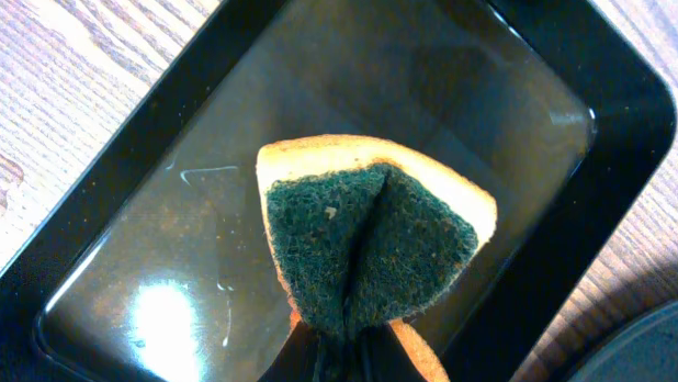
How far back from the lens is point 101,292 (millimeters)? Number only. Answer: 158
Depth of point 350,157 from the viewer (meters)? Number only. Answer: 0.075
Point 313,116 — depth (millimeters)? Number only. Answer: 170
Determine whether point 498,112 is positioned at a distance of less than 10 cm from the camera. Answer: No
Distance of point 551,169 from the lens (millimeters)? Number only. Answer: 195
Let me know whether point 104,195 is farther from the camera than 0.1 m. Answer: Yes
